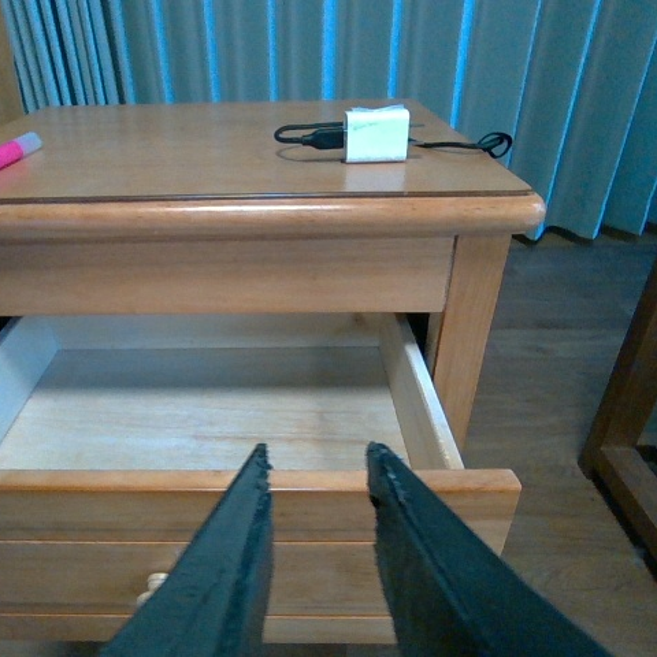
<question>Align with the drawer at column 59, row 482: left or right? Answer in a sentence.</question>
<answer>For alignment with the drawer, the direction of travel is left.</answer>
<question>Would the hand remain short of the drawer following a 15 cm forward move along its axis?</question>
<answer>No.</answer>
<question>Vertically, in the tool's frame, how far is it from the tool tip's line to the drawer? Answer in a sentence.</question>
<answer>The TCP, moving up or down in the tool frame to center on the drawer, needs to go 12.9 cm down.</answer>
